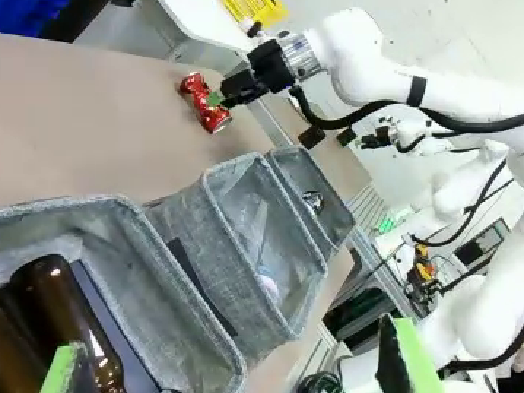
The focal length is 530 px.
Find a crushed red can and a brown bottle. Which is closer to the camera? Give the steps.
Crushed red can: at (213, 116), depth ~ 100.2 cm
Brown bottle: at (51, 295), depth ~ 40.0 cm
Compare the depths: 40.0 < 100.2
Closer: brown bottle
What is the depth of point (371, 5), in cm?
312.7
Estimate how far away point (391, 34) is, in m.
3.13
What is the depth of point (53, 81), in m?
0.69
